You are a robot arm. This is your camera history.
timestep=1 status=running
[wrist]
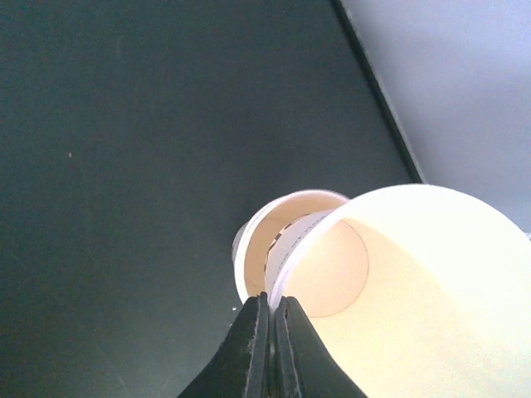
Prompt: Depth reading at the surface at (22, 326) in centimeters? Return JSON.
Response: {"estimate_cm": 26}

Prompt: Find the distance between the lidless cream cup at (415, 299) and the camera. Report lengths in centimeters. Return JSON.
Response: {"estimate_cm": 14}

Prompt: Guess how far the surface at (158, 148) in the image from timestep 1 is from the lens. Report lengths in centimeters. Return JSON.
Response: {"estimate_cm": 29}

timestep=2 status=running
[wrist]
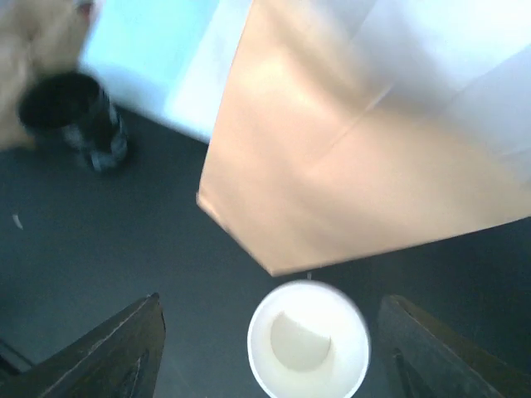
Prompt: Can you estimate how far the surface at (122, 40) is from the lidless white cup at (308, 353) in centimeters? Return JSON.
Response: {"estimate_cm": 46}

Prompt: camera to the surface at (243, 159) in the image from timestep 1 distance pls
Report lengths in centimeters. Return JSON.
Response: {"estimate_cm": 31}

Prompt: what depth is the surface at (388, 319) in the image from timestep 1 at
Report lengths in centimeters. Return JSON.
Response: {"estimate_cm": 15}

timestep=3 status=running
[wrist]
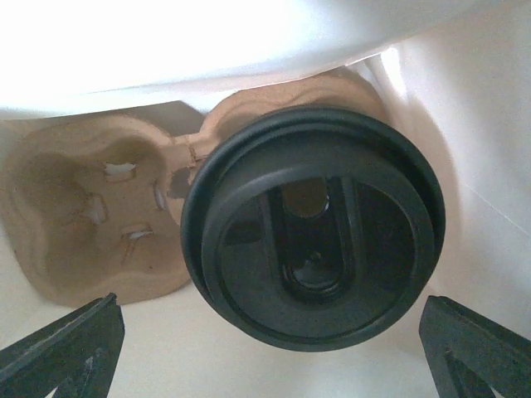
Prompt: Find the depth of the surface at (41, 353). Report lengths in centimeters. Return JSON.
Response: {"estimate_cm": 6}

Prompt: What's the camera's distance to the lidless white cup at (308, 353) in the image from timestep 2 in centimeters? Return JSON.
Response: {"estimate_cm": 32}

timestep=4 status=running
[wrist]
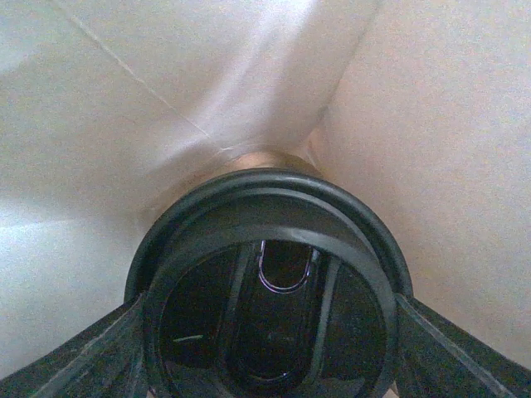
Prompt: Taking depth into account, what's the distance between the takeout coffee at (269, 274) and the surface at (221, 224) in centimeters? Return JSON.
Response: {"estimate_cm": 2}

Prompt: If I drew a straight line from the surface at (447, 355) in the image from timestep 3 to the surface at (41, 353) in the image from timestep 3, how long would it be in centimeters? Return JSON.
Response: {"estimate_cm": 9}

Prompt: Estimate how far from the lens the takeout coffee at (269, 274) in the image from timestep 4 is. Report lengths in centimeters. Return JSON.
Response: {"estimate_cm": 9}

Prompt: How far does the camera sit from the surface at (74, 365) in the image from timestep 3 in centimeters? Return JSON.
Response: {"estimate_cm": 7}

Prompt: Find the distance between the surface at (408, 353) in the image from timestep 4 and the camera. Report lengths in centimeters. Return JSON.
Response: {"estimate_cm": 6}

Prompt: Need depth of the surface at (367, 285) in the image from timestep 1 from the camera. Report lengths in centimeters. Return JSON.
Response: {"estimate_cm": 17}

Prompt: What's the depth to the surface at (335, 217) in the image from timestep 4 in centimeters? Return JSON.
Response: {"estimate_cm": 9}

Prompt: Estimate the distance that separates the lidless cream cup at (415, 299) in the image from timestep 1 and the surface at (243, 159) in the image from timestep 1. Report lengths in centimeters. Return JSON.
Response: {"estimate_cm": 21}

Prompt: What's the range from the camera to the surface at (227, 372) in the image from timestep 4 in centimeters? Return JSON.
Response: {"estimate_cm": 9}

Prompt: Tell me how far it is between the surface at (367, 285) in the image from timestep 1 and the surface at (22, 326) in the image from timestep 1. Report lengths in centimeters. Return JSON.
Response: {"estimate_cm": 27}

